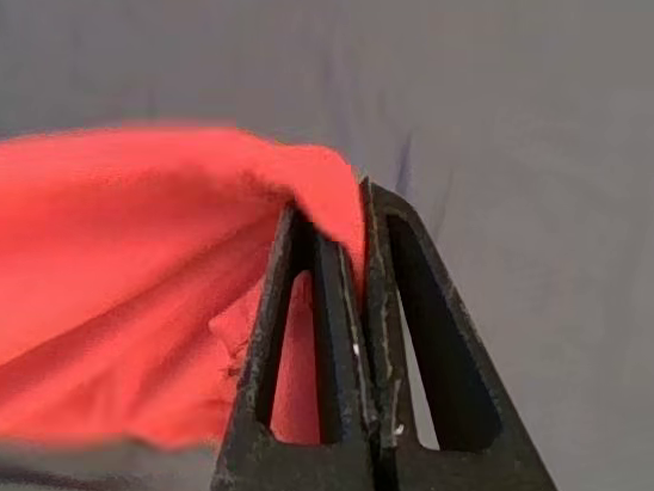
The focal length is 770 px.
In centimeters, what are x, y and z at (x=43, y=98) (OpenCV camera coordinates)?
(-21.4, -11.0, 55.9)

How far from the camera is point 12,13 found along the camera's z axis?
0.57 m

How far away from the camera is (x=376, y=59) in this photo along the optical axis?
603 millimetres

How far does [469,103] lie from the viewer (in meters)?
0.60

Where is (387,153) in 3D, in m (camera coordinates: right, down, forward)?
(0.044, -0.070, 0.584)

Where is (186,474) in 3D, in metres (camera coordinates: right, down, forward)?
(-0.090, 0.145, 0.486)

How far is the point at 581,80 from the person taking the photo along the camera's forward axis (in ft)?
2.04

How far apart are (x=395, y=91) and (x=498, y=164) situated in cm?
9.7

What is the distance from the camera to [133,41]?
0.58m

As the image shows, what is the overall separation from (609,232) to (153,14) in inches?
15.29

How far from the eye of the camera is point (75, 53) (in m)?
0.57

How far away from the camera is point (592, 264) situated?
58.4cm

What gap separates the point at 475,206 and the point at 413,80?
4.35 inches

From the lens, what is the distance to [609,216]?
1.951 feet

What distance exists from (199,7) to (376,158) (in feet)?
0.61

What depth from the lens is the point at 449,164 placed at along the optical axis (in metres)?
0.59
